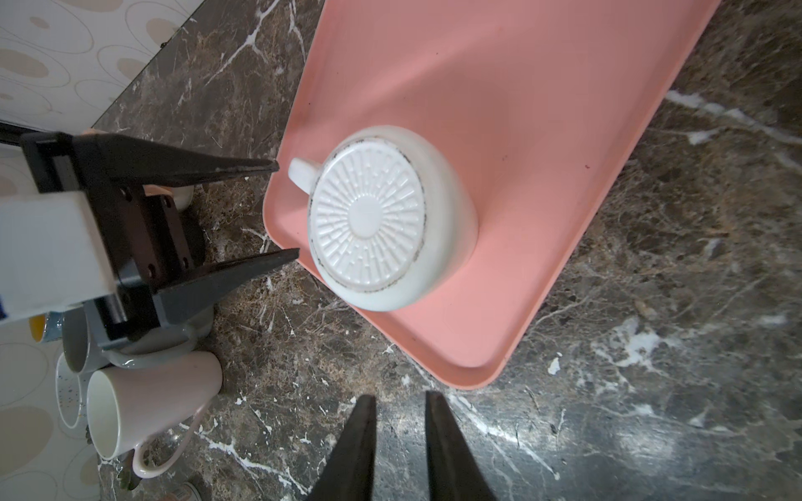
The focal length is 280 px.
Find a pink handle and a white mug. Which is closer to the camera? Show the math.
Pink handle: at (146, 472), depth ≈ 26.9 cm
White mug: at (391, 213), depth ≈ 13.6 cm
Compare the depths: 13.6 < 26.9
Answer: white mug
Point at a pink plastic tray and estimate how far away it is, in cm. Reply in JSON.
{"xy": [530, 86], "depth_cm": 18.6}
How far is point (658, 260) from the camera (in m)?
0.158
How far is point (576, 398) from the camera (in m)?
0.177
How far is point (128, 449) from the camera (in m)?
0.272
